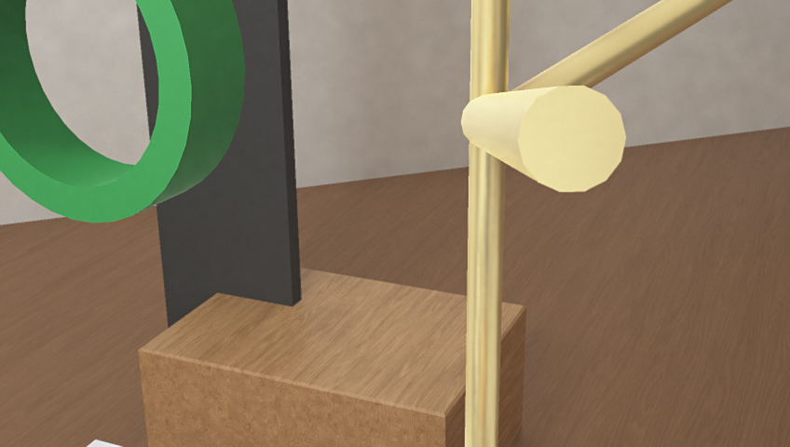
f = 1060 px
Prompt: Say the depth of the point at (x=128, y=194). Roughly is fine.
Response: That's 0.3 meters.

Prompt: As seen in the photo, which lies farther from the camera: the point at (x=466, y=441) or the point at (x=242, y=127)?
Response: The point at (x=242, y=127) is the more distant one.

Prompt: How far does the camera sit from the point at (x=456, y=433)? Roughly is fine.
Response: Looks like 1.6 meters.

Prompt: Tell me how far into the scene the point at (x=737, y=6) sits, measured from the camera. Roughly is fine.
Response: Around 3.5 meters.

